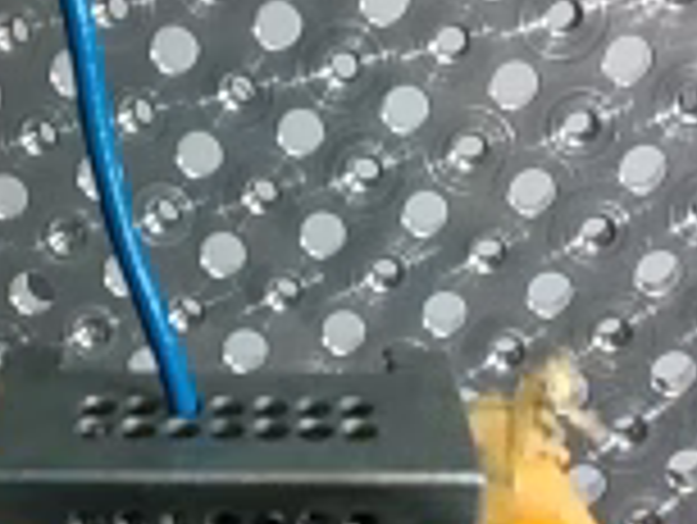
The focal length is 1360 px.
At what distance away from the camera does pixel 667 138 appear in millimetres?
260

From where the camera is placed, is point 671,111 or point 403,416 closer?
point 403,416

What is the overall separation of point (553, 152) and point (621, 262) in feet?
0.08

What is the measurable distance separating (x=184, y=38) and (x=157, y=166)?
0.03 m

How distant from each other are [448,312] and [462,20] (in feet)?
0.18

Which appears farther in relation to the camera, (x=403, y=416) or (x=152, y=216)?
(x=152, y=216)

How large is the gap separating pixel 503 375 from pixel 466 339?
0.034 feet

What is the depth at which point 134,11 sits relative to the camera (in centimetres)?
25.9

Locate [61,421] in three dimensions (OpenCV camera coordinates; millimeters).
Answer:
(-27, 15, 126)

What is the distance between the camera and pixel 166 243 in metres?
0.27

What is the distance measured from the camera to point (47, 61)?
0.26 m

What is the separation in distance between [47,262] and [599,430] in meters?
0.12

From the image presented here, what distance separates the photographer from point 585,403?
273mm

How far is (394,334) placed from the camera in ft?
0.89

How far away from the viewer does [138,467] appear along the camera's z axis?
0.12 meters

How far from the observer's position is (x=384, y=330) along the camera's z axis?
0.891 ft

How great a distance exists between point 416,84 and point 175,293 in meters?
0.06

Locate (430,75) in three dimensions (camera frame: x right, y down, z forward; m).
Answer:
(0.015, -0.035, 0.260)

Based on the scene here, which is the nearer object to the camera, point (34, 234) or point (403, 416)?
point (403, 416)

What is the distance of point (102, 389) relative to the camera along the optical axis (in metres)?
0.13

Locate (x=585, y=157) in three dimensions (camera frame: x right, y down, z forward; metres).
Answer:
(0.044, -0.019, 0.262)
